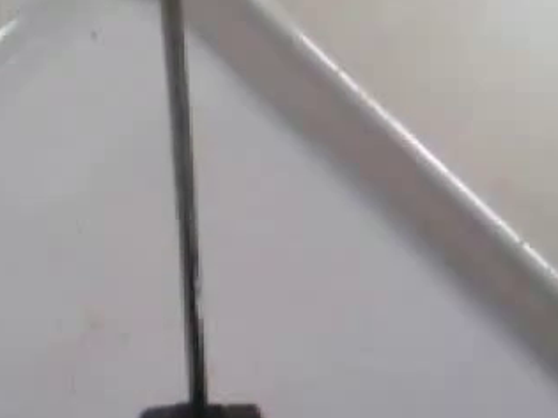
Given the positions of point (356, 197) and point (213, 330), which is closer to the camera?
point (213, 330)

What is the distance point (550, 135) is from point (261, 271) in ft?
0.35

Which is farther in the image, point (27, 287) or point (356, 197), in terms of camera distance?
point (356, 197)

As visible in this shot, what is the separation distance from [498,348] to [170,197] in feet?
0.33

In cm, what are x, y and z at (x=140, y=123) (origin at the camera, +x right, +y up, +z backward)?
(-3.8, 2.4, -23.8)

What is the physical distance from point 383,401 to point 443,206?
60 mm

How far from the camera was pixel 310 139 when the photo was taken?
9.95 inches

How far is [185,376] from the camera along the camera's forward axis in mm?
216

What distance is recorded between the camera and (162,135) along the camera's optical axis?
23.8 centimetres

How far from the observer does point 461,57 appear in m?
0.28

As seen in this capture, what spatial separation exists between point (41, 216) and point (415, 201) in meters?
0.11

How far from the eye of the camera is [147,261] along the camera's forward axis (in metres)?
0.22

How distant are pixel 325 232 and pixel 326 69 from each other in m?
0.05

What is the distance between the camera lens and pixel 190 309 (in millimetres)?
221

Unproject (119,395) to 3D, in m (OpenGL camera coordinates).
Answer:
(-0.039, -0.046, -0.209)

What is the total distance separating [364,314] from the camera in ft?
0.78

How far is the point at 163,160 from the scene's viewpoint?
236 millimetres

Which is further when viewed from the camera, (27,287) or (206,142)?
(206,142)

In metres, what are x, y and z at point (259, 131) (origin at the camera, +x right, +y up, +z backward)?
(-0.006, 0.022, -0.249)

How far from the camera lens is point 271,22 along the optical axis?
0.842 ft

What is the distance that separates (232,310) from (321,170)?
5.0 centimetres
